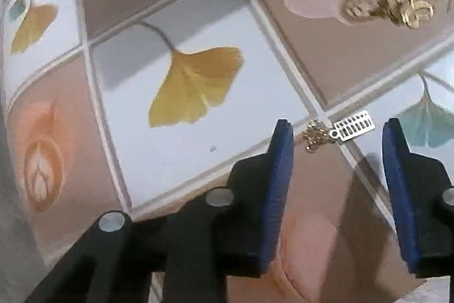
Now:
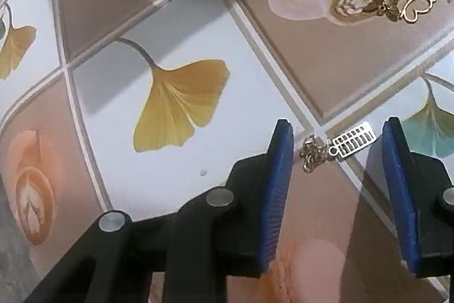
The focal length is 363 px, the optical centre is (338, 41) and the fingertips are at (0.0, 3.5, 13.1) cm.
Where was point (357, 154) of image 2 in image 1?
[356, 139]
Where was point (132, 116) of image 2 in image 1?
[149, 94]
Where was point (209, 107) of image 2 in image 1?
[223, 89]
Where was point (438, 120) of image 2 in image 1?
[431, 114]
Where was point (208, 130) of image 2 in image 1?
[220, 110]
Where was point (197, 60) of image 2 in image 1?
[215, 47]
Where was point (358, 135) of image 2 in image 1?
[358, 122]
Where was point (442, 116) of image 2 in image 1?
[435, 110]
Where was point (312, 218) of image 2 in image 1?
[309, 195]
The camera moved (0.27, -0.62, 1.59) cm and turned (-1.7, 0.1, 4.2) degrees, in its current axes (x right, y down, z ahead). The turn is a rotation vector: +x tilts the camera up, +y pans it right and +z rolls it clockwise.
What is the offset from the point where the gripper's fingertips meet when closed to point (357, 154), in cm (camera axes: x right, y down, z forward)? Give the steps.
Same point in image 1: (356, 139)
Lens distortion: small
Without the rotation = (356, 139) rotated by (1.7, -0.1, -4.2) degrees = (362, 126)
Parallax in y = 126 - 154 = -28 px
Pixels from centre = 126 - 41 = 85 px
Depth = (focal length × move down - pixels from centre × move ahead) / parallax = (363 × (-0.62) - 85 × 1.59) / (-28) = (-225.06 - 135.15) / (-28) = -360.21 / (-28) = 12.9 cm
Right of the camera = (x - centre x) × depth / focal length = (357 - 338) × 12.9 / 363 = 0.7 cm
Down from the camera = (y - centre y) × depth / focal length = (154 - 41) × 12.9 / 363 = 4.0 cm
Offset = (right, down, depth) - fingertips = (0.7, 4.0, 12.9) - (0.0, 3.5, 13.1) = (0.7, 0.5, -0.2) cm
Is that point where the fingertips would close? yes
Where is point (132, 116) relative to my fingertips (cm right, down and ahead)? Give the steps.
Same point in image 1: (149, 94)
Lens distortion: too large to triangulate
Estimated depth ≈ 13.8 cm
Right of the camera ≈ -9.0 cm
Down from the camera ≈ 3.3 cm
Offset = (right, down, depth) - fingertips = (-9.0, 3.3, 13.8) - (0.0, 3.5, 13.1) = (-9.0, -0.2, 0.7) cm
Is that point where the fingertips would close? no
